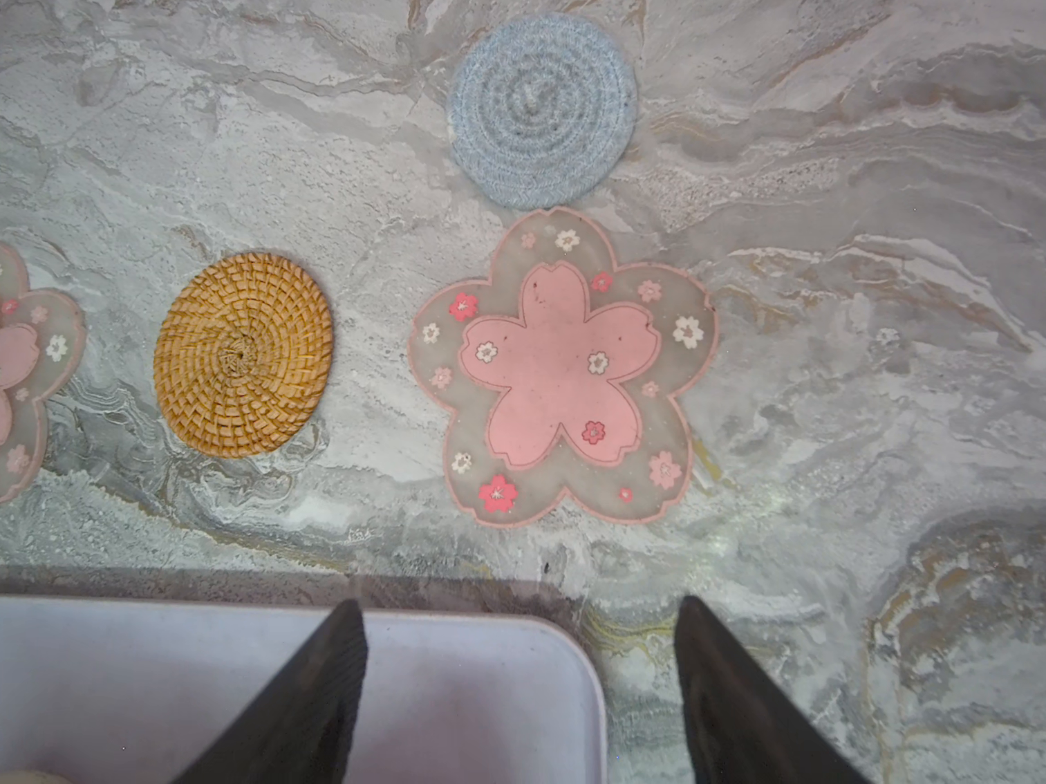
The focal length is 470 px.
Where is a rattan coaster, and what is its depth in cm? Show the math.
Position in the image: (243, 356)
Edge pixels: (243, 254), (243, 456)
Size in the image = 456 - 254 = 202 px
Real size ≈ 10.7 cm
Distance from the camera = focal length × real size / size in the image = 470 × 10.7 / 202 = 24.9 cm
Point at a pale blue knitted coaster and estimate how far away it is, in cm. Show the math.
Position in the image: (542, 99)
Edge pixels: (530, 17), (556, 205)
Size in the image = √((556 - 530)² + (205 - 17)²) = 190 px
Real size ≈ 11.1 cm
Distance from the camera = focal length × real size / size in the image = 470 × 11.1 / 190 = 27.5 cm
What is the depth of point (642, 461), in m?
0.221
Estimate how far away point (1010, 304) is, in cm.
21.0
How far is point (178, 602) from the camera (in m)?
0.233
